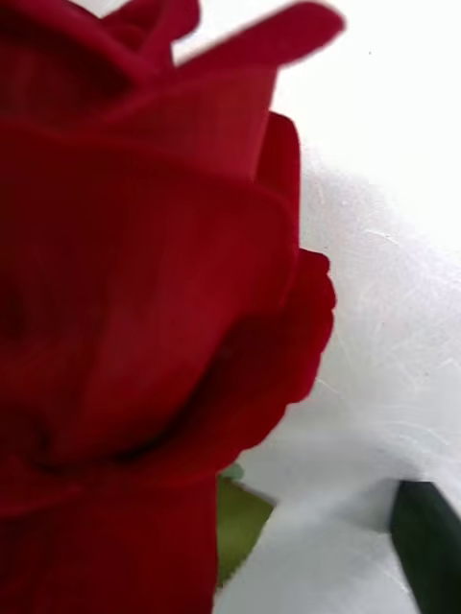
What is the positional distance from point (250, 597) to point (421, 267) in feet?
0.33

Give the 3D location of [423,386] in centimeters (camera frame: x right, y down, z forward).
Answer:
(4.7, 1.8, 8.9)

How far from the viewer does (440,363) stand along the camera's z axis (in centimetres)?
8.7

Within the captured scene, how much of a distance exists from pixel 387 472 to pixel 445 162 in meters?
0.07

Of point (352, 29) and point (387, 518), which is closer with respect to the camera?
point (352, 29)

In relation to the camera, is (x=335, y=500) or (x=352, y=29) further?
(x=335, y=500)

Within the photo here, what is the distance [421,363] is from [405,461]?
26 millimetres

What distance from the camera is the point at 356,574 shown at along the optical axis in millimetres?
103

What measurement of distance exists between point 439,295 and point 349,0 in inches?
2.45

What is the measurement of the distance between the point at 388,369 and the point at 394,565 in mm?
58

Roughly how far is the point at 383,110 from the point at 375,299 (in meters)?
0.04

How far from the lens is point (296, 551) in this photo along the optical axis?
10.2 cm

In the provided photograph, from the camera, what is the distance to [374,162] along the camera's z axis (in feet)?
0.26

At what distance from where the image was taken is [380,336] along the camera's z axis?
3.40 inches

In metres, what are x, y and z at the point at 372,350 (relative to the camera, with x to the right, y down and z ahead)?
(0.034, 0.010, 0.087)

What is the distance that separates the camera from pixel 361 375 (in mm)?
89

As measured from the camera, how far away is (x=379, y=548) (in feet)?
0.33

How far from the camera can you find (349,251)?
82 mm

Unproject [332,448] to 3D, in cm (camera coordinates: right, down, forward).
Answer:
(2.7, 3.5, 9.4)

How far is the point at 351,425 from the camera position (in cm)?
9.2
